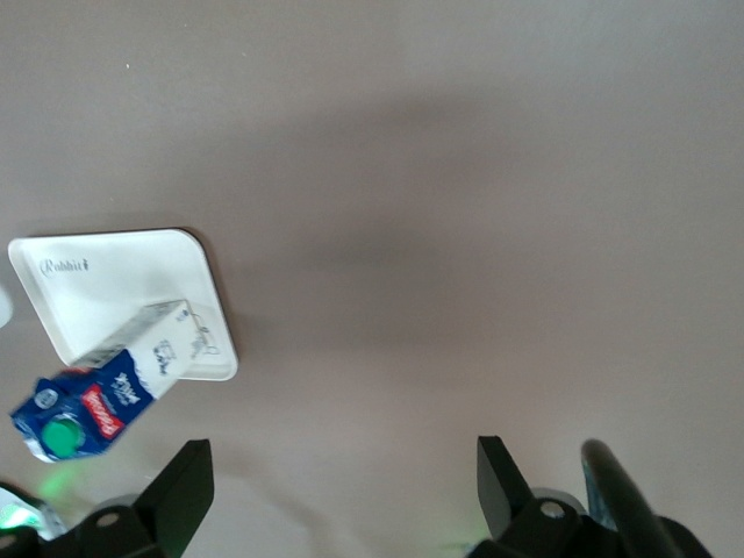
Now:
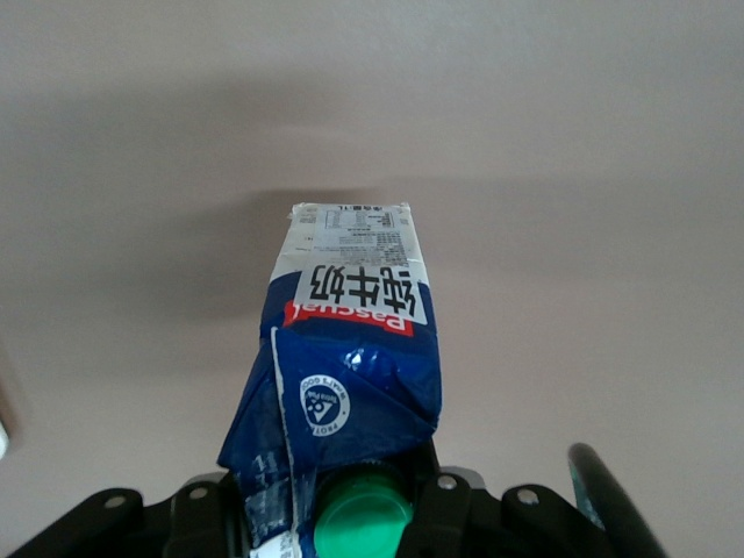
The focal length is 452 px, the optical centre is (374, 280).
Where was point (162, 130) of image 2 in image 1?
[357, 118]
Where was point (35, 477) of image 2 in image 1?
[251, 393]
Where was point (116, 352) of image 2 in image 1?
[313, 298]
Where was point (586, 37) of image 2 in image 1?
out of view
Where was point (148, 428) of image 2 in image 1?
[331, 364]
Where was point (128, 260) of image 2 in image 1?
[326, 223]
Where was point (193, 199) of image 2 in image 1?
[377, 172]
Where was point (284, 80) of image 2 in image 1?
[454, 69]
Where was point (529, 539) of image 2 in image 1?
on the gripper
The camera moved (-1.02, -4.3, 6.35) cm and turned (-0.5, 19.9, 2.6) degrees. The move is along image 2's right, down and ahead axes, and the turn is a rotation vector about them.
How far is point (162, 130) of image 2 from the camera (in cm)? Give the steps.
In image 1: (357, 118)
Lens distortion: small
With the camera's turn undone = (357, 118) rotated by (0.5, -19.9, -2.6) degrees = (182, 105)
Parallax in y = 105 - 130 = -25 px
Pixels from centre = 105 - 280 = -175 px
Depth = (focal length * move down - pixels from centre * move ahead) / parallax = (452 * (-4.3) - (-175) * 6.35) / (-25) = (-1943.6 - (-1111.25)) / (-25) = -832.35 / (-25) = 33.3 cm
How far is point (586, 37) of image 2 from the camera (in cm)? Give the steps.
In image 1: out of view, so can't triangulate
Depth: about 33.0 cm
